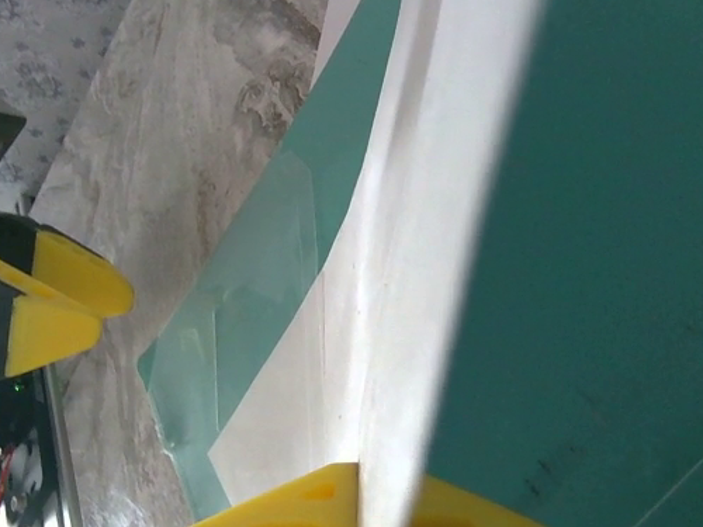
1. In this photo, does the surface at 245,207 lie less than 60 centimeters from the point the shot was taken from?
yes
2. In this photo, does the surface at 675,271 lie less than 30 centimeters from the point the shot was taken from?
yes
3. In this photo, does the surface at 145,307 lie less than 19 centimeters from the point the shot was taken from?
no
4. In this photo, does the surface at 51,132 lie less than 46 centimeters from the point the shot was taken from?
no
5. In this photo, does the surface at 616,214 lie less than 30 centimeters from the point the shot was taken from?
yes
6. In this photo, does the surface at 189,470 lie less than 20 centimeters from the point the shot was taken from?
no
